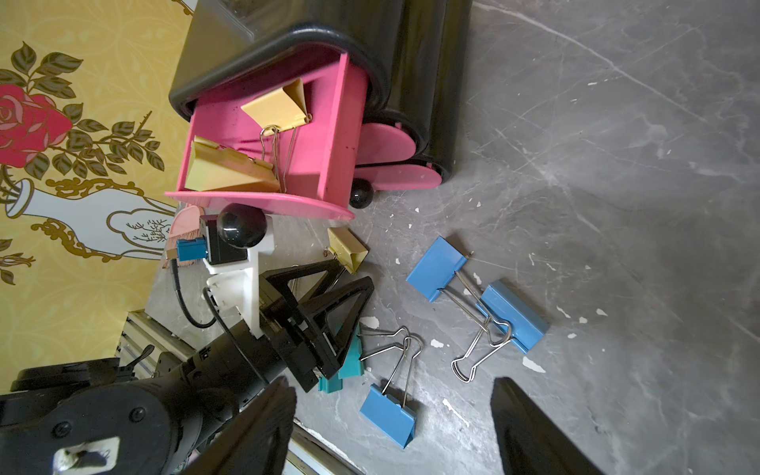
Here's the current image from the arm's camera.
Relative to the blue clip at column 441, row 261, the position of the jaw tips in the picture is lower.
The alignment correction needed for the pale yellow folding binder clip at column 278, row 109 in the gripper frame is 0.078 m to the left and 0.080 m up.
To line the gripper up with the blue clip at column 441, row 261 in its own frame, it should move 0.049 m to the right and 0.041 m down.
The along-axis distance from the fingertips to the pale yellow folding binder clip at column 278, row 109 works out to 0.139 m.
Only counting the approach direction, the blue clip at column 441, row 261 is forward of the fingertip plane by 0.151 m.
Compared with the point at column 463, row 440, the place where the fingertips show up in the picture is higher.
